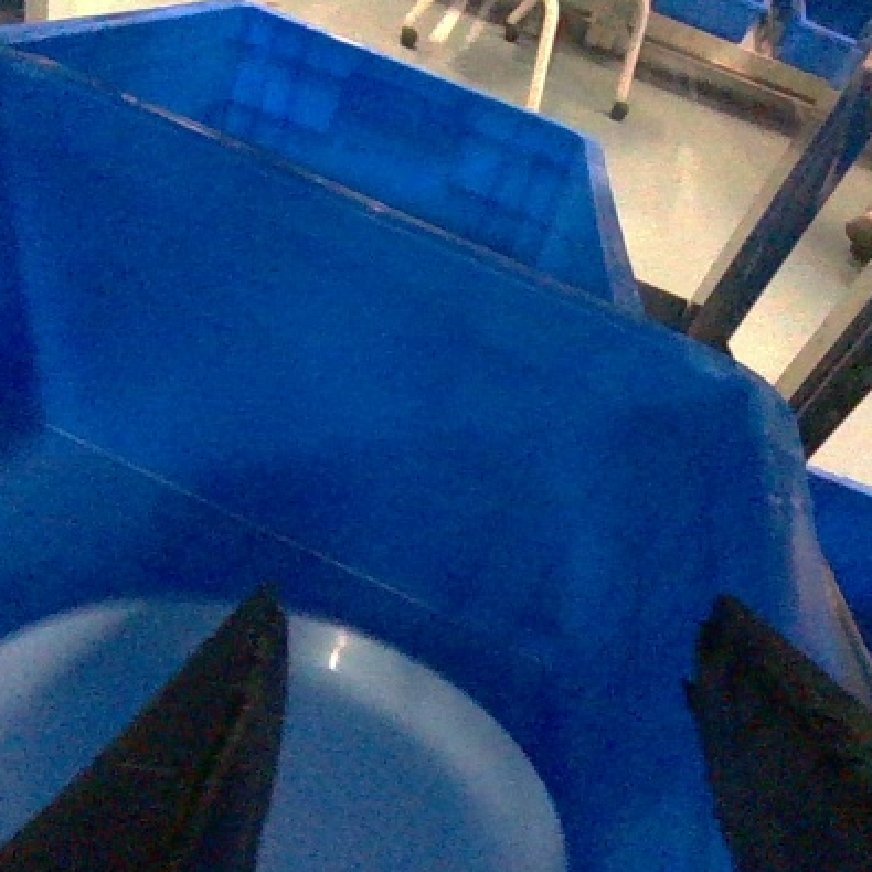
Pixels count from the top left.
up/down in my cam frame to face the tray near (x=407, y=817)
down
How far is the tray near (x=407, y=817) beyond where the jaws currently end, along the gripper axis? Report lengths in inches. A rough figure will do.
5 inches
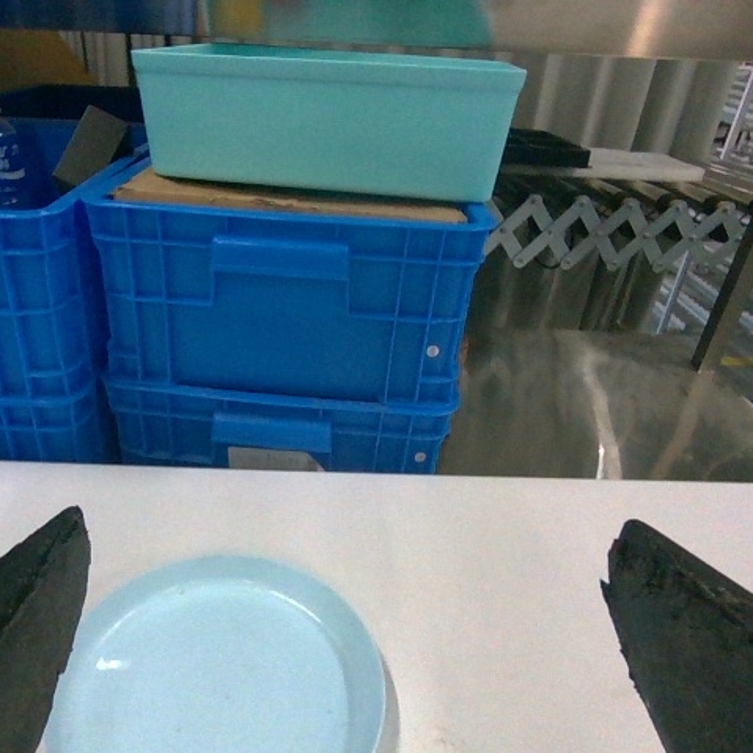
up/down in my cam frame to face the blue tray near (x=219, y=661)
down
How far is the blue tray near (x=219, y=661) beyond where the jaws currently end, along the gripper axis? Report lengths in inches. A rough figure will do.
6 inches
